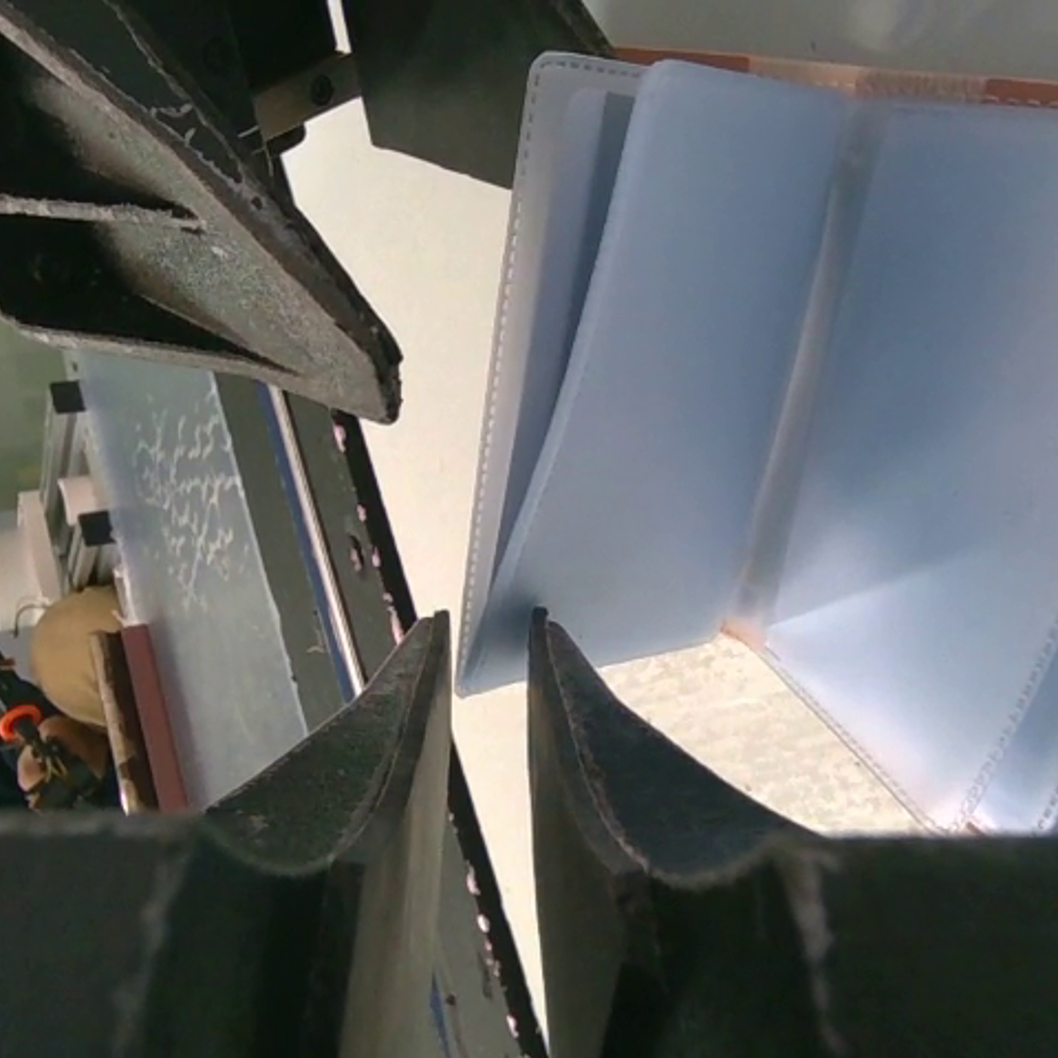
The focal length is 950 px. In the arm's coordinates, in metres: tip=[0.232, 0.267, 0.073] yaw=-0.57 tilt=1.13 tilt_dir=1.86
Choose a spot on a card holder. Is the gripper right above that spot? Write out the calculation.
Card holder: pixel (843, 468)
Going straight down, the gripper lands at: (628, 604)
Gap right in the image: about 0.014 m
Gap up in the image: about 0.022 m
Image right, in the arm's axes = (cos(yaw), sin(yaw)) = (cos(-0.57), sin(-0.57)) = (0.842, -0.540)
Image up, in the arm's axes = (-sin(yaw), cos(yaw)) = (0.540, 0.842)
Move = gap right * image right + gap up * image up = 0.014 * (0.842, -0.540) + 0.022 * (0.540, 0.842) = (0.024, 0.011) m
Target = tip + move = (0.232, 0.267) + (0.024, 0.011) = (0.256, 0.278) m
Distance to move = sqrt(0.024^2 + 0.011^2) = 0.026 m
Lined up (within 0.02 m)? 0.026 >= 0.02, so no
